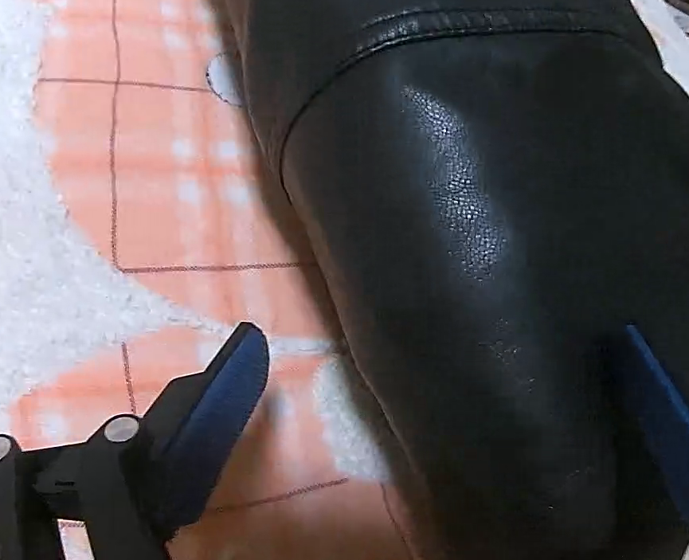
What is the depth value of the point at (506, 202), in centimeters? 10.4
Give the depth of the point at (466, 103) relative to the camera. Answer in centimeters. 10.6
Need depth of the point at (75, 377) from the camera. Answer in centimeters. 13.5
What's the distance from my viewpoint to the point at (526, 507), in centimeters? 9.7
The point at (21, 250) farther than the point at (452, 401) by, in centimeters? 3.5
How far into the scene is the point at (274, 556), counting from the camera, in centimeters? 13.6
